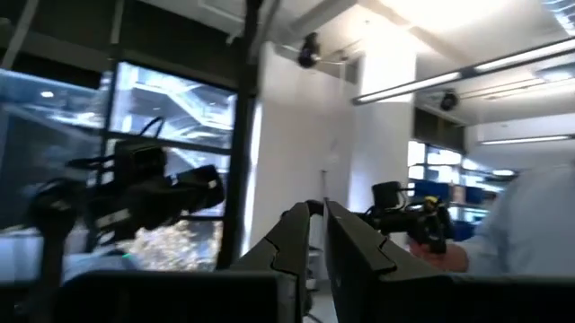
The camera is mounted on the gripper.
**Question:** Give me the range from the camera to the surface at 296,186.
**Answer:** Roughly 152.1 in

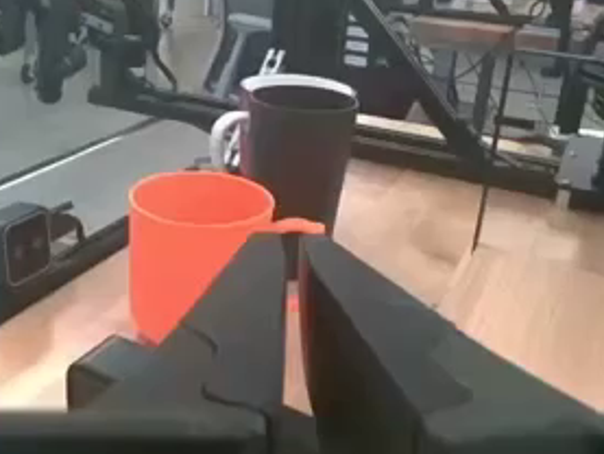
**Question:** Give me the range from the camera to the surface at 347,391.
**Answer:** Roughly 3.3 in

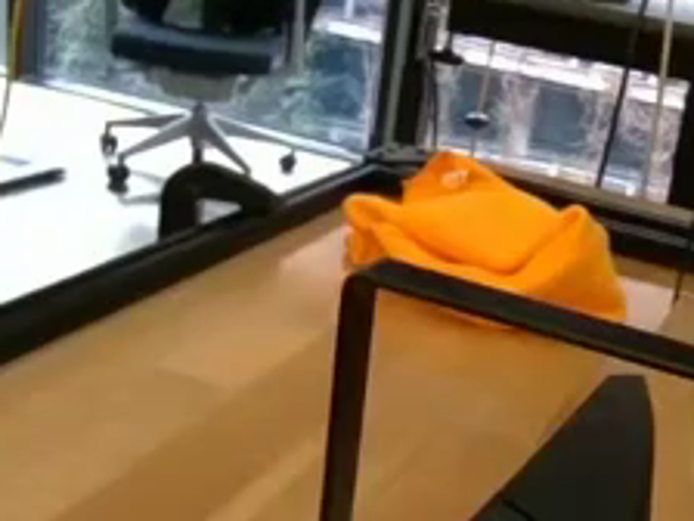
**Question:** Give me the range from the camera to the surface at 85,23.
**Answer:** Roughly 157.0 in

